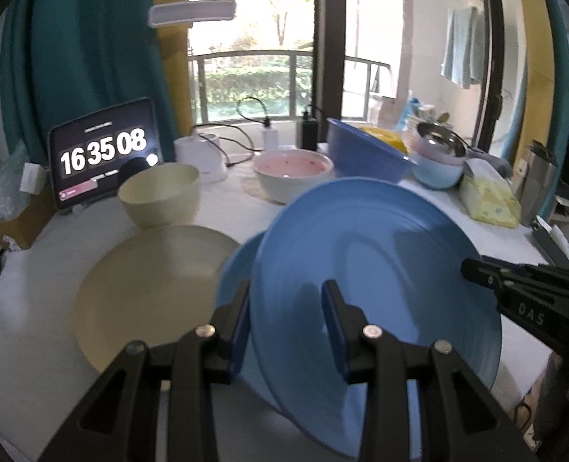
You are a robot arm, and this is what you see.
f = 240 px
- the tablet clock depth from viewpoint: 34 centimeters
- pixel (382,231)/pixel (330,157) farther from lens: pixel (330,157)
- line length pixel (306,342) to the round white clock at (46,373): no round white clock in view
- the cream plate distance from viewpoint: 21 centimeters
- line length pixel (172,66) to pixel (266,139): 25 centimeters
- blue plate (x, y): (378,272)
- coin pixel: no coin in this image
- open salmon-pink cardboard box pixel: not found
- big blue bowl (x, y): (366,155)
